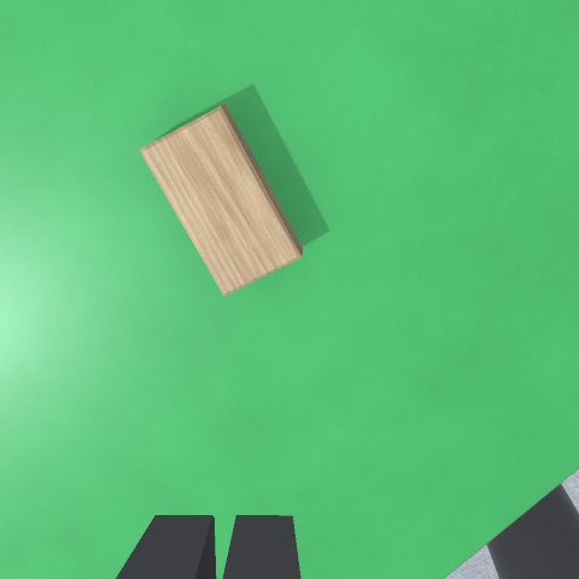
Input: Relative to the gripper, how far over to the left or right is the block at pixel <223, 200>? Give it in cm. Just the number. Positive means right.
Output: -2.2
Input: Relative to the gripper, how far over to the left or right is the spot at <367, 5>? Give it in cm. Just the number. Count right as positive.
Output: 3.1
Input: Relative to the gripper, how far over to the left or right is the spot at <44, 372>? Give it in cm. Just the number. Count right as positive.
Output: -10.2
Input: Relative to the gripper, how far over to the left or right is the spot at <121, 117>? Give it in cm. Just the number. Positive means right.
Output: -6.2
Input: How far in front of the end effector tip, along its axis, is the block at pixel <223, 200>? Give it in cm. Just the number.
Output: 19.3
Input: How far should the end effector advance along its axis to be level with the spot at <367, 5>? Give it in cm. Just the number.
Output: 21.1
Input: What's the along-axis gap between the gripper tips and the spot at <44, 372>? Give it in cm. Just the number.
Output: 21.1
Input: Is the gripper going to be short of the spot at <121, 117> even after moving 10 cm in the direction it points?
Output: Yes
